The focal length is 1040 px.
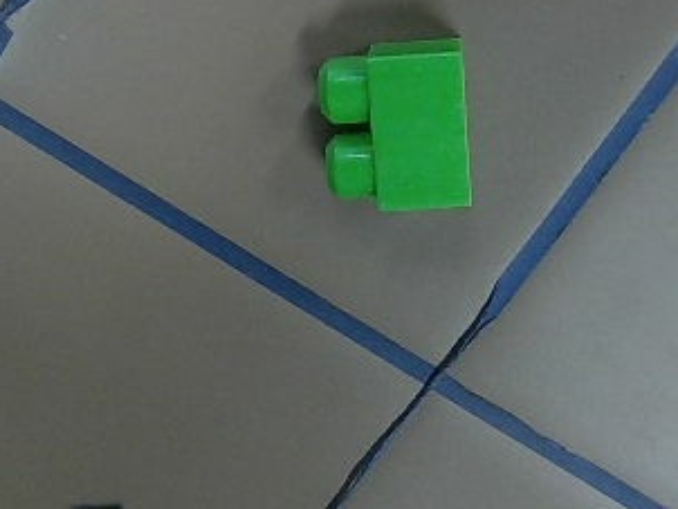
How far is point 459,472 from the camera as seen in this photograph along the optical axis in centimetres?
49.1

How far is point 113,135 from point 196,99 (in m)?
0.04

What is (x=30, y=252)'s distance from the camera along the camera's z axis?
1.541ft

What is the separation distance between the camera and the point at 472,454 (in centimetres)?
48.7

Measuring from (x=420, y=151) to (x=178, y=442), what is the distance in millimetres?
193

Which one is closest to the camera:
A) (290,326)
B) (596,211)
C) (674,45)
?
(674,45)

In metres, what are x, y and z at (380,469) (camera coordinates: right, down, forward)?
(0.019, 0.099, 0.494)

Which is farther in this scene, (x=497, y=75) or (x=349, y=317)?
(x=349, y=317)

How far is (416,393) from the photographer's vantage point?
47.8 centimetres

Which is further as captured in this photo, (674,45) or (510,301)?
(510,301)

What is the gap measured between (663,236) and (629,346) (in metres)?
0.05

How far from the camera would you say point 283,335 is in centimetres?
47.3

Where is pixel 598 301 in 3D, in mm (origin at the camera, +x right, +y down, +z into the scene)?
(112, 20, 453)

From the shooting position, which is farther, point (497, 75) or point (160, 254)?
point (160, 254)

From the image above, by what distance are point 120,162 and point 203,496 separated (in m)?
0.17

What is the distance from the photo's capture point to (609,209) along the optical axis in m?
0.44

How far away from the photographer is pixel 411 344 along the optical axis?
0.47 metres

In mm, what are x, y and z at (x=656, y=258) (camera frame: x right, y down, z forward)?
(135, 2, 444)

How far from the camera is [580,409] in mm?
474

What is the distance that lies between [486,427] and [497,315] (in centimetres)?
5.6

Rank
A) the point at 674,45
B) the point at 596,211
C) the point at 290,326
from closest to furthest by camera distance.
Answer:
the point at 674,45
the point at 596,211
the point at 290,326

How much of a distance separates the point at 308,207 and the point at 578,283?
121mm

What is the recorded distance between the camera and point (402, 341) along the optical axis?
1.539ft
